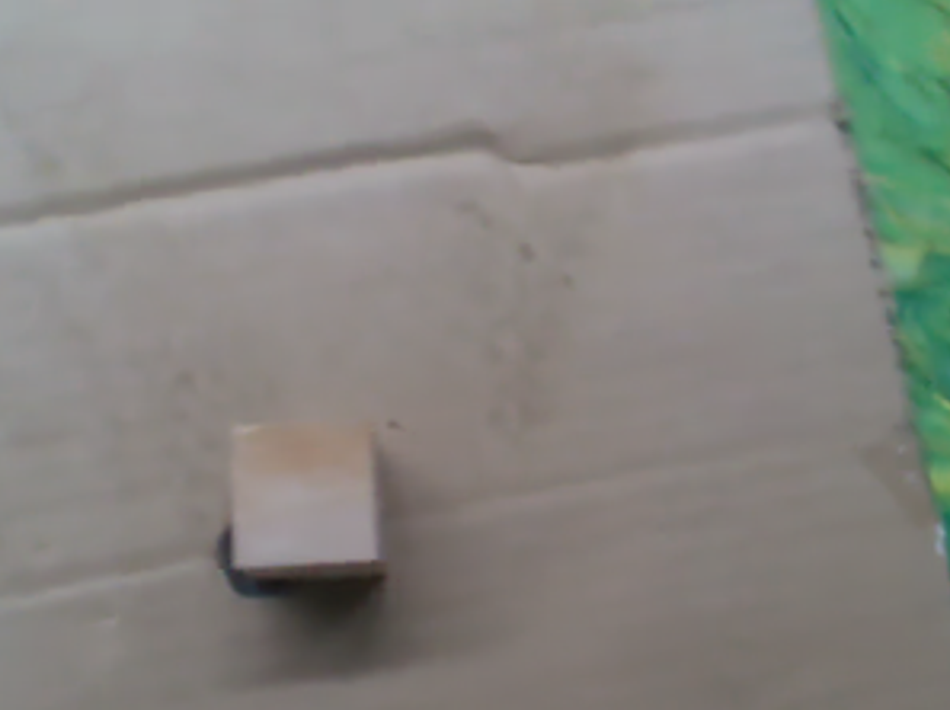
Straight-line distance, the cardboard at (62, 235) to the wooden block at (302, 465): 3.6 inches.
The span of the wooden block at (302, 465) from edge to edge is 1.2 inches.
The distance from the camera to the cardboard at (62, 235) is 13.5 inches.
